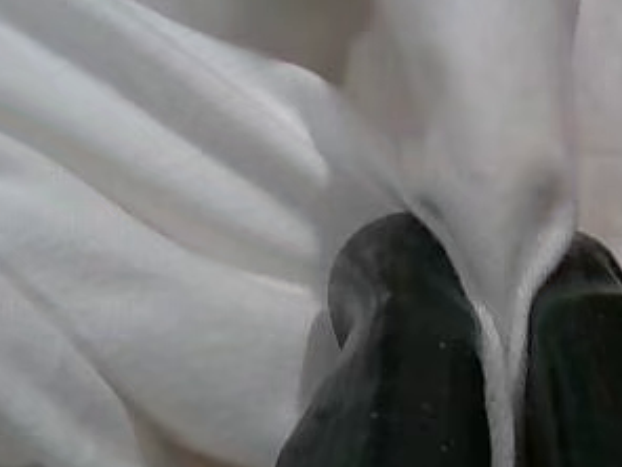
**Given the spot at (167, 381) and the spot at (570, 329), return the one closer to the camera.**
spot at (570, 329)

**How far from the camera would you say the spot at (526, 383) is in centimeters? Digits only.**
6.7

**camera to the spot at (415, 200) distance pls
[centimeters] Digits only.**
8.4

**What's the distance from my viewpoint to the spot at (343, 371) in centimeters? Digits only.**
6.8

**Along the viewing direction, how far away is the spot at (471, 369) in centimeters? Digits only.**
6.5

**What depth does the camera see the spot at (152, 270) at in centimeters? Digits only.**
10.2

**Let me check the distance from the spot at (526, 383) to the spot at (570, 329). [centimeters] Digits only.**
0.6

